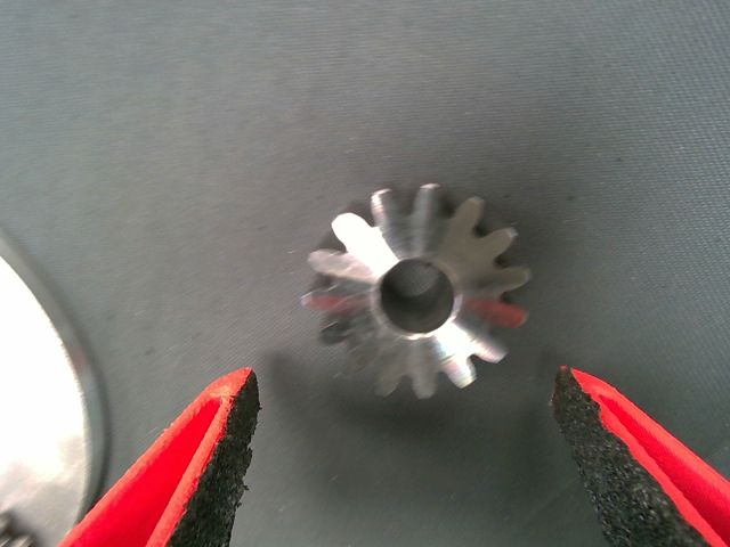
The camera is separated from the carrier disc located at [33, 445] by 12 centimeters.
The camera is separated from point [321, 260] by 8 centimeters.
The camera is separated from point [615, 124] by 10 centimeters.
